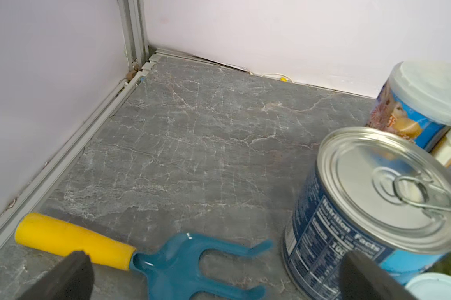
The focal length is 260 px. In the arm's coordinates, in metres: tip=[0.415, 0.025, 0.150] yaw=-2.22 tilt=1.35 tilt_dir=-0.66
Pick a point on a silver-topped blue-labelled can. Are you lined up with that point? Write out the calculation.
Silver-topped blue-labelled can: pixel (376, 205)
Spot straight below the gripper: below the picture
Offset right in the picture ≈ 0.098 m
Offset up in the picture ≈ 0.046 m
Picture right, in the arm's axes = (cos(yaw), sin(yaw)) = (cos(-2.22), sin(-2.22)) = (-0.605, -0.797)
Picture up, in the arm's axes = (-sin(yaw), cos(yaw)) = (0.797, -0.605)
Move = offset right × picture right + offset up × picture up = 0.098 × (-0.605, -0.797) + 0.046 × (0.797, -0.605) = (-0.023, -0.106) m
New position = tip + move = (0.415, 0.025) + (-0.023, -0.106) = (0.392, -0.081) m
Distance to move = √((-0.023)² + (-0.106)²) = 0.108 m
Lined up (within 0.02 m)? 0.108 ≥ 0.02, so no
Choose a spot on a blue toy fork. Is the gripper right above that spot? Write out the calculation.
Blue toy fork: pixel (198, 274)
Spot straight below the gripper: below the picture
Offset right in the picture ≈ -0.003 m
Offset up in the picture ≈ 0.049 m
Picture right, in the arm's axes = (cos(yaw), sin(yaw)) = (cos(-2.22), sin(-2.22)) = (-0.605, -0.797)
Picture up, in the arm's axes = (-sin(yaw), cos(yaw)) = (0.797, -0.605)
Move = offset right × picture right + offset up × picture up = -0.003 × (-0.605, -0.797) + 0.049 × (0.797, -0.605) = (0.041, -0.027) m
New position = tip + move = (0.415, 0.025) + (0.041, -0.027) = (0.456, -0.002) m
Distance to move = √(0.041² + (-0.027)²) = 0.049 m
Lined up (within 0.02 m)? 0.049 ≥ 0.02, so no
